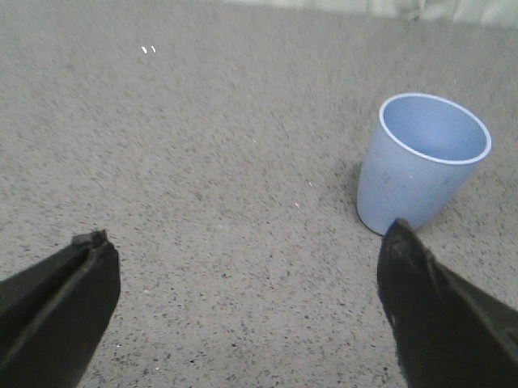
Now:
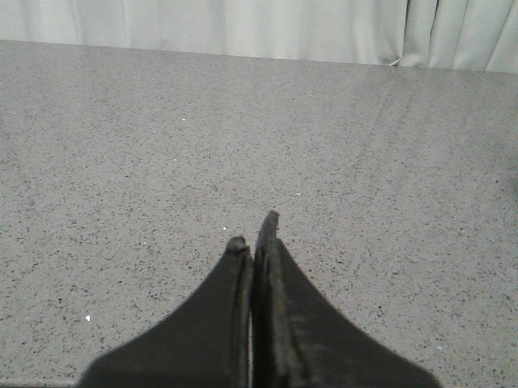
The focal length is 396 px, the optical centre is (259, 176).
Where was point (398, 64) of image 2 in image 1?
[418, 17]
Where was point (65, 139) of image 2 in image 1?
[22, 123]
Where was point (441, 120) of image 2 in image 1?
[465, 97]
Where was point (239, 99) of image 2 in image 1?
[231, 65]
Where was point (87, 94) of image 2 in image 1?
[50, 57]
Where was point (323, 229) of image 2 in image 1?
[324, 255]
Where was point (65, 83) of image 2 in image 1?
[25, 41]
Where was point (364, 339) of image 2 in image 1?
on the gripper
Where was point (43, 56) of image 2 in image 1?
[0, 2]
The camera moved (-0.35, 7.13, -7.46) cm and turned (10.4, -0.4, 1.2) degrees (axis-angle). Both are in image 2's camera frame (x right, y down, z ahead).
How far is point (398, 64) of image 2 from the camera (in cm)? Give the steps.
In image 1: (418, 17)
Lens distortion: small
Corrected for the turn = (418, 17) rotated by (-10.4, 0.4, -1.2) degrees = (410, 92)
Disparity in y = 92 - 64 = 28 px
Pixels from centre = 92 - 176 = -84 px
Depth = (focal length * move down - pixels from centre * move ahead) / disparity = (396 * 7.13 - (-84) * (-7.46)) / 28 = (2823.48 - 626.64) / 28 = 2196.84 / 28 = 78.5 cm
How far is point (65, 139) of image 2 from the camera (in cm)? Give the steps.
In image 1: (22, 123)
Lens distortion: small
Corrected for the turn = (22, 123) rotated by (-10.4, 0.4, -1.2) degrees = (27, 200)
Disparity in y = 200 - 139 = 61 px
Pixels from centre = 200 - 176 = 24 px
Depth = (focal length * move down - pixels from centre * move ahead) / disparity = (396 * 7.13 - 24 * (-7.46)) / 61 = (2823.48 - (-179.04)) / 61 = 3002.52 / 61 = 49.2 cm
